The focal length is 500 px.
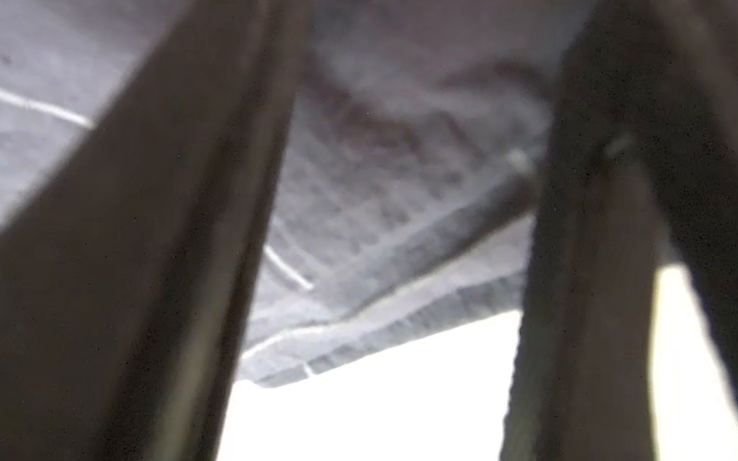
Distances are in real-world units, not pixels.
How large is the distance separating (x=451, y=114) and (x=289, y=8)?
0.156ft

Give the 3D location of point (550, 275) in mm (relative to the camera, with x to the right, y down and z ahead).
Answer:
(29, 7, 88)

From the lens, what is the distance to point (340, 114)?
10.7cm

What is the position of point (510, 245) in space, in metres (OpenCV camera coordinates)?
(0.033, 0.003, 0.131)

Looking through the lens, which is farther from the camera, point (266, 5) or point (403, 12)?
point (403, 12)

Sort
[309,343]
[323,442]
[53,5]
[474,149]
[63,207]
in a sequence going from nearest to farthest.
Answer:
1. [63,207]
2. [53,5]
3. [474,149]
4. [309,343]
5. [323,442]

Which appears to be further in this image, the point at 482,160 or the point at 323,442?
the point at 323,442

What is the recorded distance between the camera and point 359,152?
0.113m

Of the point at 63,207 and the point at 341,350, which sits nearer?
the point at 63,207

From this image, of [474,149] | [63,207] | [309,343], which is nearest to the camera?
[63,207]

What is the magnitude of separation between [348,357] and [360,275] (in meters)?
0.053

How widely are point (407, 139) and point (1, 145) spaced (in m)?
0.091

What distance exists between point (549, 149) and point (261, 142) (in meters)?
0.052

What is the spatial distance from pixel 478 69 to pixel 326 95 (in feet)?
0.098

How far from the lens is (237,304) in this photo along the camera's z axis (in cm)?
7.3

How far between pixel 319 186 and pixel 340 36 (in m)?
0.036

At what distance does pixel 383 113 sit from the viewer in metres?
0.107

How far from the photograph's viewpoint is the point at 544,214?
0.091 metres

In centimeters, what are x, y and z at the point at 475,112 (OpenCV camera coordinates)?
(2.1, -2.3, 10.6)

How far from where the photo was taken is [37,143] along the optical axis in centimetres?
9.9

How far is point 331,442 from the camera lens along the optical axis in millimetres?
271

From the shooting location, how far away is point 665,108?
7.5 centimetres

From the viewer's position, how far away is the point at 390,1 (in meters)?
0.090
